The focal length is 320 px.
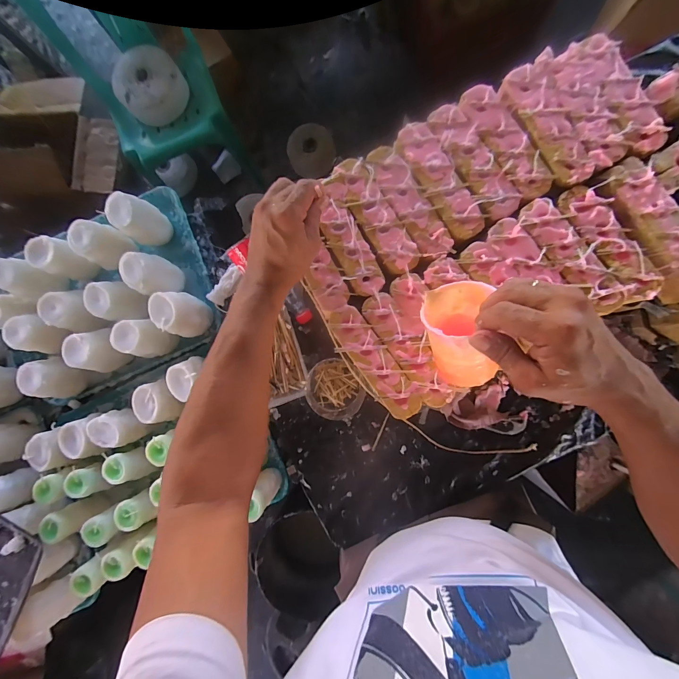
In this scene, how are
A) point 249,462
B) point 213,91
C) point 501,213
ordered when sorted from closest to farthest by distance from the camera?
point 249,462 < point 501,213 < point 213,91

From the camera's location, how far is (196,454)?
0.959 feet

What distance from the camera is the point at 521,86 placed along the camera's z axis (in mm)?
400

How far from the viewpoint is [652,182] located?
0.383 m

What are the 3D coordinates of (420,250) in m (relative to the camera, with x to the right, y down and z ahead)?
(0.105, -0.115, 0.411)

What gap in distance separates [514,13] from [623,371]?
1572 millimetres

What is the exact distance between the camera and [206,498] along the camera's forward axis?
28.7 cm

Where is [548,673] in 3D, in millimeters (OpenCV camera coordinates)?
(129, 205, 196)

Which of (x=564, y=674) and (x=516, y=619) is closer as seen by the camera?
(x=564, y=674)

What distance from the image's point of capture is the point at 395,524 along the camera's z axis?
58.4 cm

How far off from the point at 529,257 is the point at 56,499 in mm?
926

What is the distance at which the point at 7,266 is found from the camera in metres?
0.587

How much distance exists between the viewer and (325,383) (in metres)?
0.582

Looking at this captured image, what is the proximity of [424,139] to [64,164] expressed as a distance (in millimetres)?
1407

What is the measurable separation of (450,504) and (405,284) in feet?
1.405

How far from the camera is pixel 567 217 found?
39.1 centimetres

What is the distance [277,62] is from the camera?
1.335 meters

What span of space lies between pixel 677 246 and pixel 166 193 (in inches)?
33.36

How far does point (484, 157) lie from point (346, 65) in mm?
1380

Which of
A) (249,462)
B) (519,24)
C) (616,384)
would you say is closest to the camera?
(616,384)

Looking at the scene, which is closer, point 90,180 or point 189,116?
point 189,116

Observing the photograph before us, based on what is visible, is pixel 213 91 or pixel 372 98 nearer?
pixel 213 91

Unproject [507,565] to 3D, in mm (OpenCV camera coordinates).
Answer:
(157, 211, 297)
